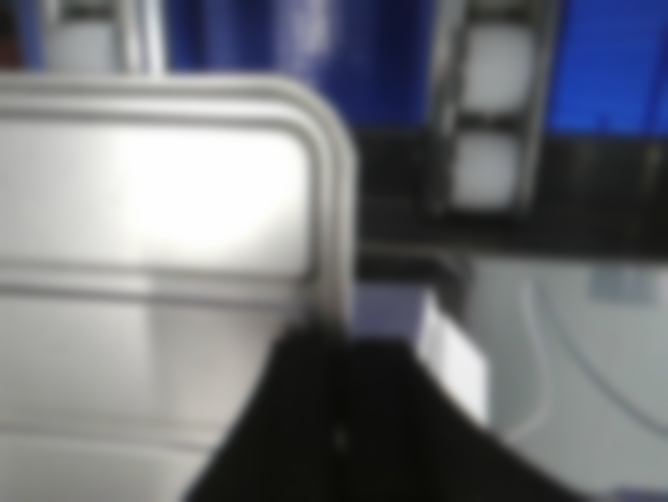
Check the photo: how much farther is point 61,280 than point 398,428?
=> 52 mm farther.
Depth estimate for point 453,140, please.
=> Estimated at 213 mm.
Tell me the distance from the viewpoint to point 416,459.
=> Its depth is about 78 mm.
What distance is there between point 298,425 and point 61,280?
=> 87 mm or so.
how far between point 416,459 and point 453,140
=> Approximately 157 mm.
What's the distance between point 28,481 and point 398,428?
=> Roughly 141 mm in a straight line.
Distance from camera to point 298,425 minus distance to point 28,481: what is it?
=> Estimated -81 mm.
